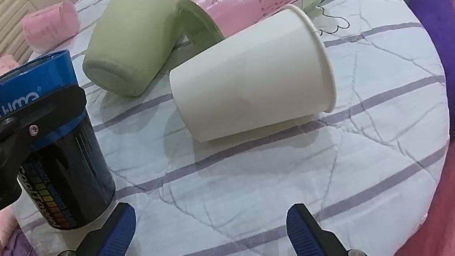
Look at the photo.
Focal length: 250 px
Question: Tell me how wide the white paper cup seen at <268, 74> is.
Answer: Approx. 57 millimetres.

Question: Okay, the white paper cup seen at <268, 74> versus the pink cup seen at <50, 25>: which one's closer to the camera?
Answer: The white paper cup.

